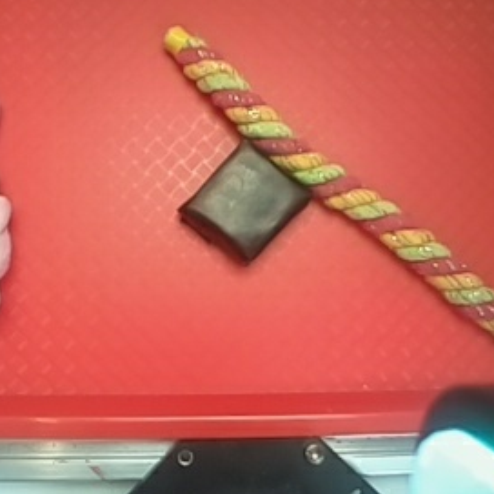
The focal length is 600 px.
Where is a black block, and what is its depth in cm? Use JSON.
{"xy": [242, 202], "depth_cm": 28.6}
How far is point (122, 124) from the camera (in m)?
0.310
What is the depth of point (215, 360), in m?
0.304
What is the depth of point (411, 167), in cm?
31.0
